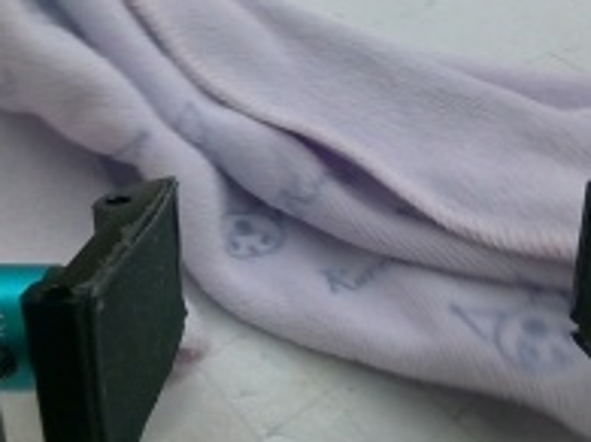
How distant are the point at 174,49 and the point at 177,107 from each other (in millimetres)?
21

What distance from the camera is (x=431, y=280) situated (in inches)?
6.47

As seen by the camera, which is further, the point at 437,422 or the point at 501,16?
the point at 501,16

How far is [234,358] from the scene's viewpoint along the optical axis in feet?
0.514

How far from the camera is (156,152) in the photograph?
6.43 inches

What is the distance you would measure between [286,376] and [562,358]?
0.061 metres

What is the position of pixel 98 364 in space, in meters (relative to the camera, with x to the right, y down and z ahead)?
(-0.020, 0.015, 0.070)

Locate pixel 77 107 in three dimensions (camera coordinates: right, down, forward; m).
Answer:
(-0.053, -0.028, 0.160)

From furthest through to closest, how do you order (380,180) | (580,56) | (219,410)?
(580,56), (380,180), (219,410)

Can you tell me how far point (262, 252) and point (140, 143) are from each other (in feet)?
0.136

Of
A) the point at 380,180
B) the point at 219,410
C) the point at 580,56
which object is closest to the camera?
the point at 219,410

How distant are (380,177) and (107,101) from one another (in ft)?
0.234

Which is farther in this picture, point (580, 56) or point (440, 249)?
point (580, 56)

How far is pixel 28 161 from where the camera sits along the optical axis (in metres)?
0.176

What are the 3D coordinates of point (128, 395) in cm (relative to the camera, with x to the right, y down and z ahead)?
(-1.9, 2.0, 7.6)

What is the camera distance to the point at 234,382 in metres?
0.152

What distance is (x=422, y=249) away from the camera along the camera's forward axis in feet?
0.544

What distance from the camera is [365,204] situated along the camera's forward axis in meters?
0.172

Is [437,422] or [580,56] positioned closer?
[437,422]

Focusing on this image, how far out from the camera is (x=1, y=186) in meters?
0.171

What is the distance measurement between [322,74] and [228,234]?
2.23 inches

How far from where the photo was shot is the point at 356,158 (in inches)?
6.90
